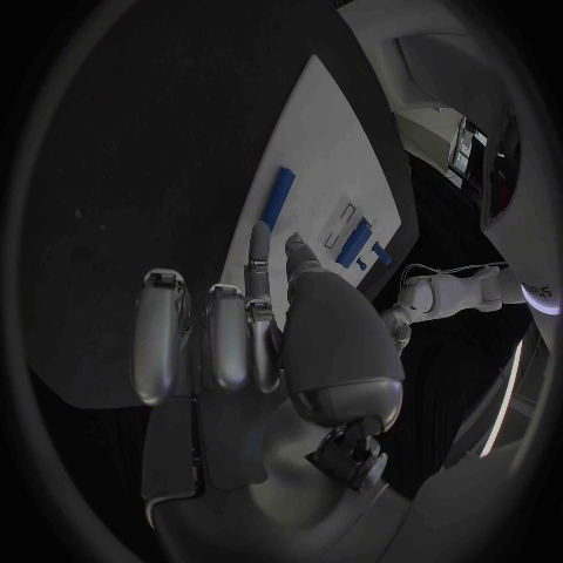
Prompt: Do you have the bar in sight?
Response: yep

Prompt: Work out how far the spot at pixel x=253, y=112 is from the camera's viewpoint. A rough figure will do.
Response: Approximately 9 cm.

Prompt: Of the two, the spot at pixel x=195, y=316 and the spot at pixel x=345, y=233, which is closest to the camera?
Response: Going with the spot at pixel x=195, y=316.

